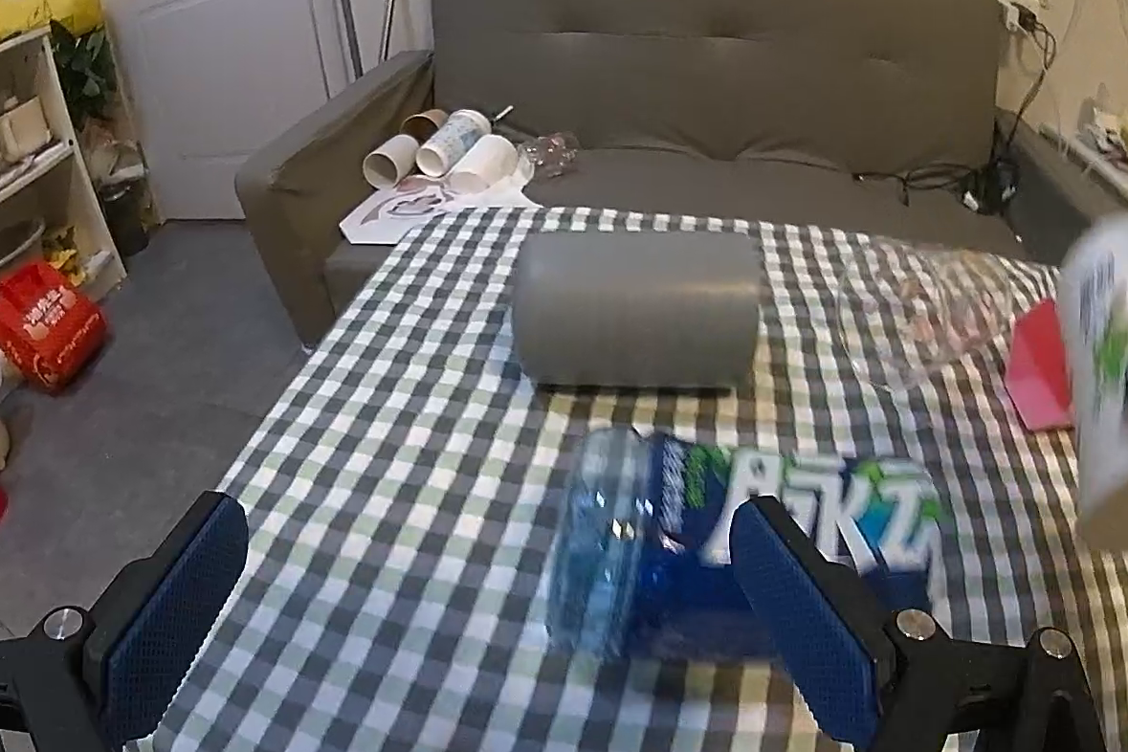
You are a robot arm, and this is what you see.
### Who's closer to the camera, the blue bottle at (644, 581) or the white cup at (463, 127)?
blue bottle

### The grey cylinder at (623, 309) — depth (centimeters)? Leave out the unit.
22.9

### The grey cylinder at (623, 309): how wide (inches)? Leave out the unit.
2.6

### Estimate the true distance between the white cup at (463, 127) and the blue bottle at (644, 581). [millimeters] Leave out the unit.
987

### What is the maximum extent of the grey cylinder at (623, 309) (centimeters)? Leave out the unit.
10.0

